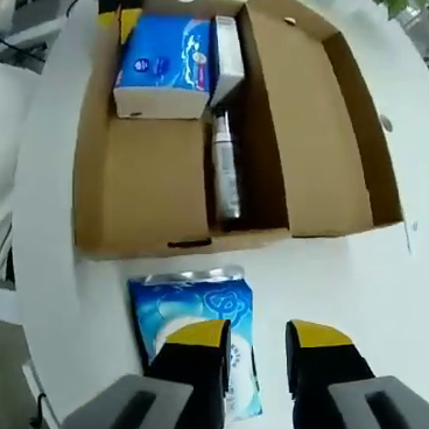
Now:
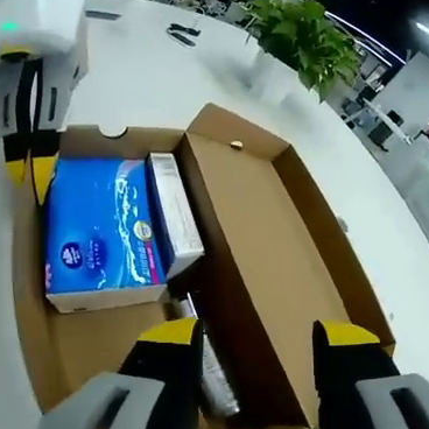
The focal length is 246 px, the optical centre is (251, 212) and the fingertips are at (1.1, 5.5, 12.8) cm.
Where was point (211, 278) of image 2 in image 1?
[246, 104]
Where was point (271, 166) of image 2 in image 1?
[321, 45]
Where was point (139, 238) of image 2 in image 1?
[195, 61]
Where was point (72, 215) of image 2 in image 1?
[147, 45]
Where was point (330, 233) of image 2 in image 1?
[360, 99]
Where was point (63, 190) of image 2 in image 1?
[142, 32]
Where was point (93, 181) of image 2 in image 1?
[167, 28]
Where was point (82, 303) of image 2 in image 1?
[139, 105]
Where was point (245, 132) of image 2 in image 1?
[298, 11]
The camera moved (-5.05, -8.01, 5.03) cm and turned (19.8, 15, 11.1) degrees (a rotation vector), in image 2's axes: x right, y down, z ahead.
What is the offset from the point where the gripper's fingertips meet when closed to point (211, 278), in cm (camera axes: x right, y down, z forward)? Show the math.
In image 1: (246, 104)
Lens distortion: too large to triangulate
Estimated depth ~ 19.6 cm
Right of the camera ~ -3.3 cm
Down from the camera ~ 5.4 cm
From the fingertips = (right, down, depth) - fingertips = (-3.3, 5.4, 19.6) - (1.1, 5.5, 12.8) = (-4.4, -0.1, 6.8) cm
Would the fingertips close on that exact spot? no
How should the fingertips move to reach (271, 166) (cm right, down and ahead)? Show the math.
In image 1: (321, 45)
Lens distortion: too large to triangulate
Estimated depth ~ 33.6 cm
Right of the camera = (x - centre x) * depth / focal length = (271 - 251) * 33.6 / 246 = 2.7 cm
Down from the camera = (y - centre y) * depth / focal length = (166 - 212) * 33.6 / 246 = -6.3 cm
From the fingertips = (right, down, depth) - fingertips = (2.7, -6.3, 33.6) - (1.1, 5.5, 12.8) = (1.6, -11.8, 20.8) cm
Would the fingertips close on that exact spot? no
